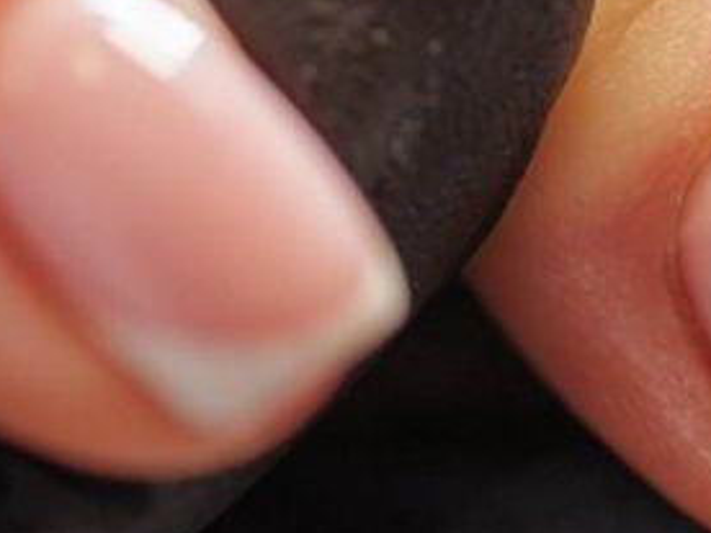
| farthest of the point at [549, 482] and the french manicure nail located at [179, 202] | The point at [549, 482]. |
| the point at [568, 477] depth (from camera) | 0.138 m. |
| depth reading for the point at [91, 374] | 0.111 m. |
